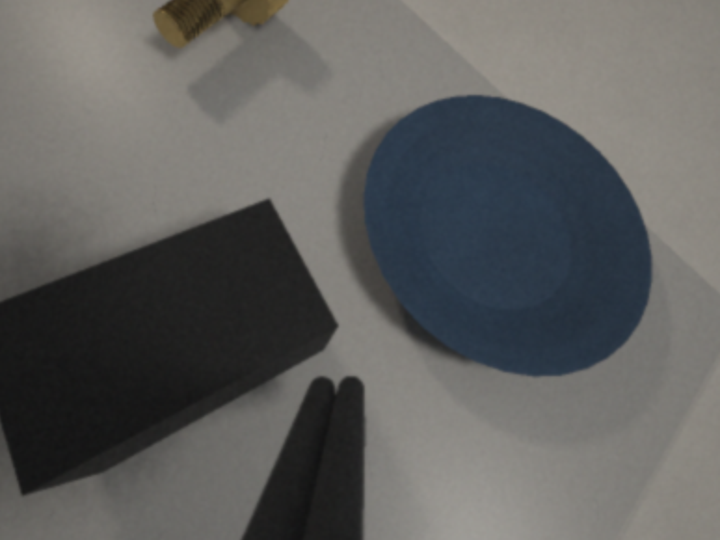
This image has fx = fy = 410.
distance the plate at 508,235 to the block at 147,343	18 cm.
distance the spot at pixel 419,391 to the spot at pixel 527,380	6 cm.
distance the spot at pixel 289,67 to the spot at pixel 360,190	9 cm.
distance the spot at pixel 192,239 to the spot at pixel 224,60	15 cm.
